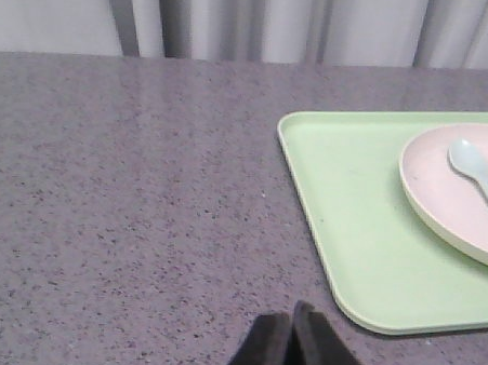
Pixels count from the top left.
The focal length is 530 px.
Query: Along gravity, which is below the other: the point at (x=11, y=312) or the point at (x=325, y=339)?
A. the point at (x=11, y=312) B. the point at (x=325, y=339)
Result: A
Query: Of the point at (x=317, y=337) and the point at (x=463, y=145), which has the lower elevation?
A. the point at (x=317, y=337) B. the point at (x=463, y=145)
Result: B
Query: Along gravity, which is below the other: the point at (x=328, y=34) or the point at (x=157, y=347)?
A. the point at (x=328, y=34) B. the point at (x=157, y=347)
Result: B
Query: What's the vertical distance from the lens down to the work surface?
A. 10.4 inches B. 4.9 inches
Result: A
